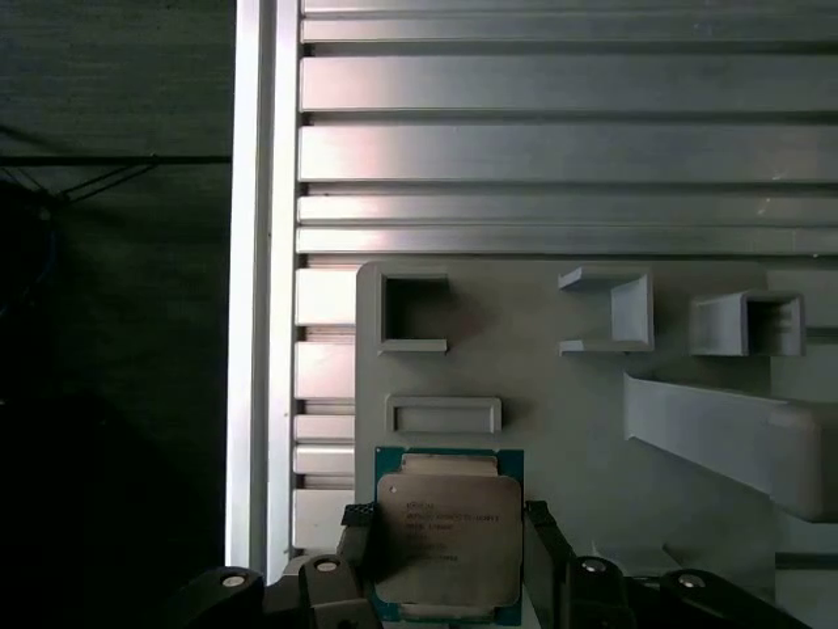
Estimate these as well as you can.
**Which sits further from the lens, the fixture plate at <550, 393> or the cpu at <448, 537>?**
The fixture plate

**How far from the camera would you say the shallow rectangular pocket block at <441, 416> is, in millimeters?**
264 millimeters

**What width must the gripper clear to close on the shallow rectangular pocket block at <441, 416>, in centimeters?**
1.9 centimeters

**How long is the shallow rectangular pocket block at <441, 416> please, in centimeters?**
5.8 centimeters

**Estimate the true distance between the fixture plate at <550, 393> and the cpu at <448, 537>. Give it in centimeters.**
13.8 centimeters

